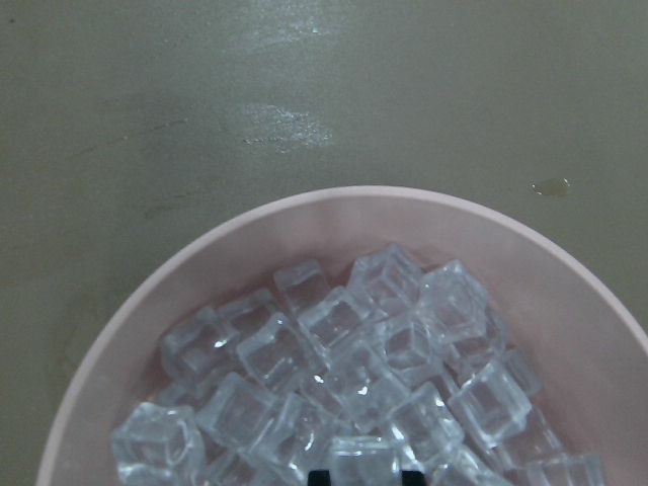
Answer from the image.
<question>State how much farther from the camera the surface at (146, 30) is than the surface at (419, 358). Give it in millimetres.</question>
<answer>~94 millimetres</answer>
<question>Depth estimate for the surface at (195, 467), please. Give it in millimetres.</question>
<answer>~165 millimetres</answer>
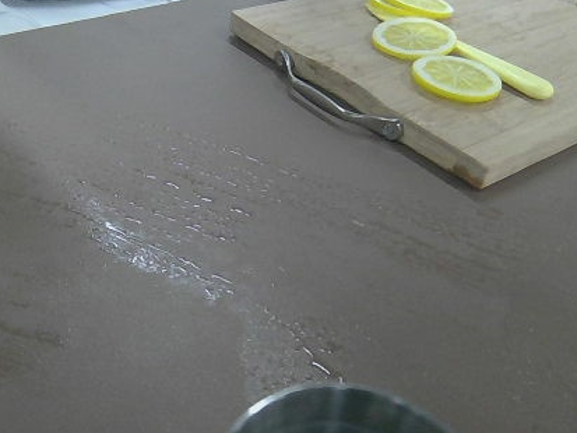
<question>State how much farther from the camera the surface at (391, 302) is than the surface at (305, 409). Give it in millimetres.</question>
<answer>~159 millimetres</answer>
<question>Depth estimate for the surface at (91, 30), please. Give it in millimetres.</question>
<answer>~481 millimetres</answer>
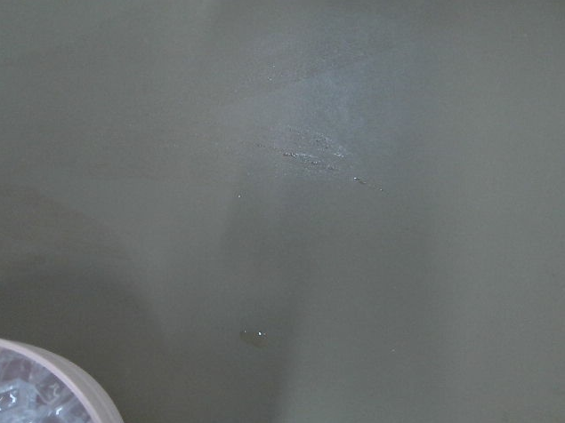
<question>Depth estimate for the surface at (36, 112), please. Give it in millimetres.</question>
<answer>~366 millimetres</answer>
